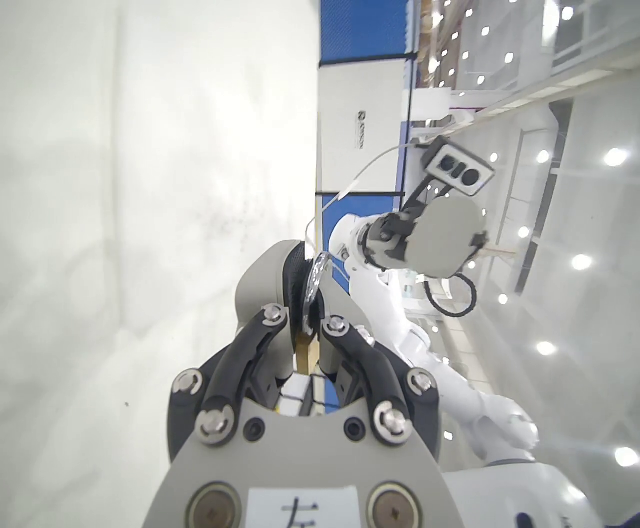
Comparing the spot at 71,487 and the spot at 281,202, the more distant object is the spot at 281,202.
Between the spot at 559,335 and the spot at 511,203, the more distant from the lens is the spot at 511,203.
Going straight from the spot at 511,203 to the spot at 544,380 covers 5.54 m.
The camera's distance to the spot at 334,113 comes out to 2.61 m.
From the lens, the spot at 428,230 is about 0.18 m away.
The distance of the spot at 559,335 from the spot at 71,487 is about 9.05 m.
Looking through the camera, the spot at 544,380 is about 6.18 m away.
